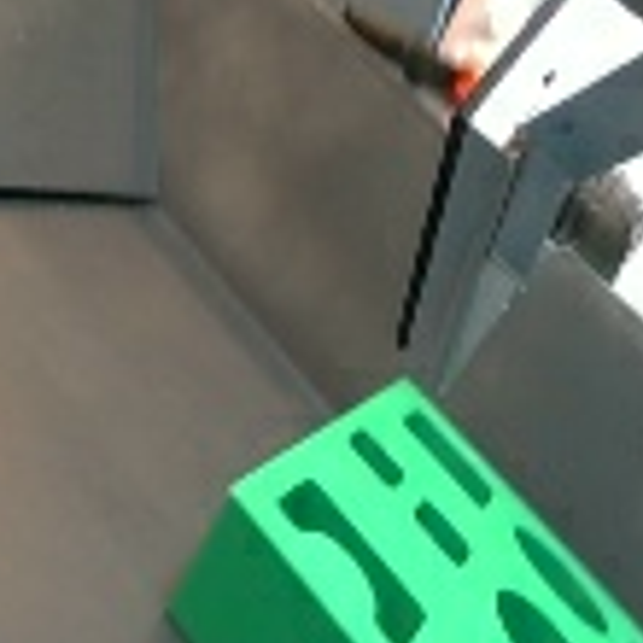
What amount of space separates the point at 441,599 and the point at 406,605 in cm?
2.0

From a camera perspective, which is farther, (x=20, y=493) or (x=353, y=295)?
(x=353, y=295)

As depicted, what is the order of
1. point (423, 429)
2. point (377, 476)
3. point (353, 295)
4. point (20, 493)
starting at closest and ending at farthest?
point (20, 493)
point (377, 476)
point (423, 429)
point (353, 295)

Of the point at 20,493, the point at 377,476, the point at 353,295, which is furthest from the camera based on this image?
the point at 353,295

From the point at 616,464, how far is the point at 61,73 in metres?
0.368

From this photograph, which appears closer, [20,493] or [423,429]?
[20,493]

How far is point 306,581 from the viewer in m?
0.333

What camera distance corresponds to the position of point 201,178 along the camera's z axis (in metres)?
0.619

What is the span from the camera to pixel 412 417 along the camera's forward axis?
1.705 ft

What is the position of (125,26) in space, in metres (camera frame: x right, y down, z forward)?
(-0.134, -0.152, 0.607)

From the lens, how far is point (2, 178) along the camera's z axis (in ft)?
1.588

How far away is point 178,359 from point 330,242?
13.8cm

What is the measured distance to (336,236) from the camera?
59.4cm

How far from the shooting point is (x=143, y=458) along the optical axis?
0.413 m

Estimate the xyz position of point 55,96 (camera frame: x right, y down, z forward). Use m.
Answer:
(-0.161, -0.103, 0.534)

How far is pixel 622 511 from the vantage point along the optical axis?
0.544m

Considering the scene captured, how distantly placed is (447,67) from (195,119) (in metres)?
0.169

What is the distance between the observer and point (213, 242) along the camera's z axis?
2.010ft

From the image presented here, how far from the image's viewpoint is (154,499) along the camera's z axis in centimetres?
39.9

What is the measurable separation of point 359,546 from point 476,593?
0.064m

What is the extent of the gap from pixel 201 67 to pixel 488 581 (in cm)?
33.4

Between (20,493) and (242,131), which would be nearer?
(20,493)

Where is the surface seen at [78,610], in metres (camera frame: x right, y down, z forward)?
(-0.087, 0.078, 0.323)
